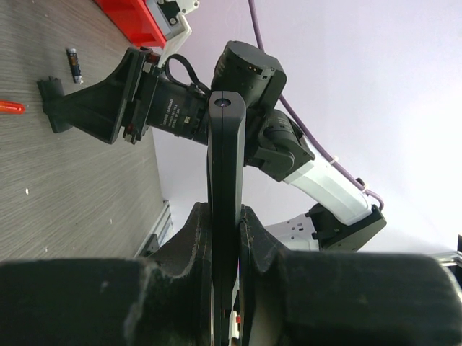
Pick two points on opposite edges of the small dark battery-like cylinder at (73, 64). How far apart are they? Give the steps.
True size: about 4.3 cm
Endpoints: (70, 48), (78, 83)
Size in pixels = sqrt((78 - 70)^2 + (83 - 48)^2) = 36 px
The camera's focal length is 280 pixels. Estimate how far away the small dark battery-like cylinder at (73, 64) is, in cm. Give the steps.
Depth = focal length * true size / size in pixels = 280 * 4.3 / 36 = 33.4 cm
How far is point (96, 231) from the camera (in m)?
0.385
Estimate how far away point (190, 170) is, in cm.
81.9
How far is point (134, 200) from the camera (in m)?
0.556
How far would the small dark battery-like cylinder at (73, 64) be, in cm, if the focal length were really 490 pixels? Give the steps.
Depth = focal length * true size / size in pixels = 490 * 4.3 / 36 = 58.5 cm
